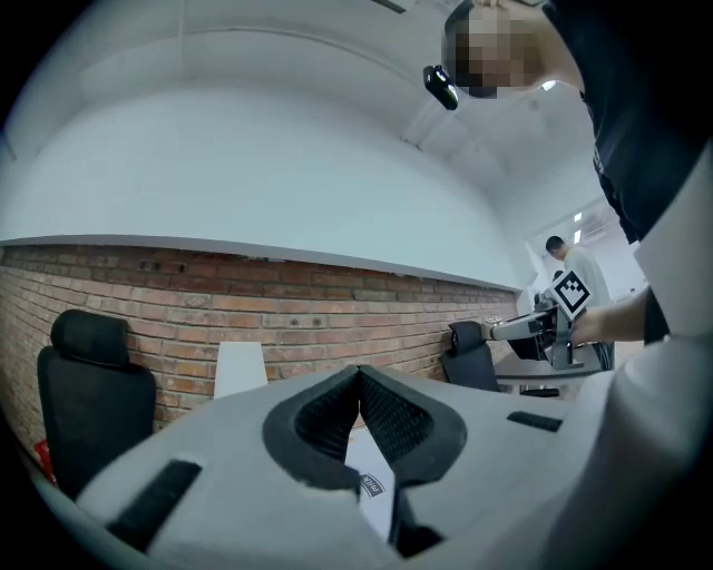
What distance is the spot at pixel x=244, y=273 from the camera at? 56.2 cm
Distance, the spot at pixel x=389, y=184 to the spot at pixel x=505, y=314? 181.0 cm
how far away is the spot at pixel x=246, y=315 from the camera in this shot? 52.7 cm
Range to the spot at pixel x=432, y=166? 137.8 cm
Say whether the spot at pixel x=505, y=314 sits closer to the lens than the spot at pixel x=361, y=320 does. No
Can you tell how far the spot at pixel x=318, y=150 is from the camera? 74.3 cm
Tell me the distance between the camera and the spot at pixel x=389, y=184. 90.5 cm
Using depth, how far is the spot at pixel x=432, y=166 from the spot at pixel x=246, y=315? 191.0 cm
